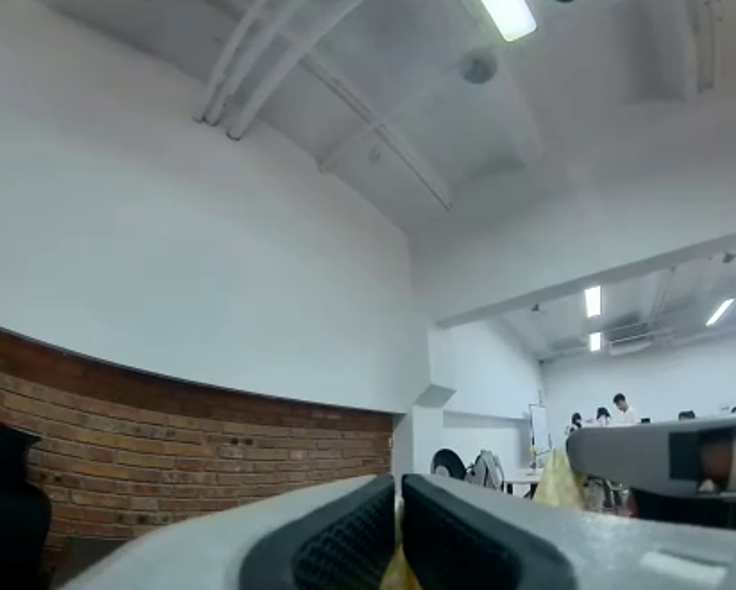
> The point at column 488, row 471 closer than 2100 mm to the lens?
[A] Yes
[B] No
A
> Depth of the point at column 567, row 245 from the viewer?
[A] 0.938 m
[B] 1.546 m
B
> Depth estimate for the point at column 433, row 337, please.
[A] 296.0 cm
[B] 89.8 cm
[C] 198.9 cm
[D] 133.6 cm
C
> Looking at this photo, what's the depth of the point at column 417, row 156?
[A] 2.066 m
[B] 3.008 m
A
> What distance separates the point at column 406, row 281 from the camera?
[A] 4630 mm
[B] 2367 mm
B
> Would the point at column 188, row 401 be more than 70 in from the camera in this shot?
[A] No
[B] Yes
A
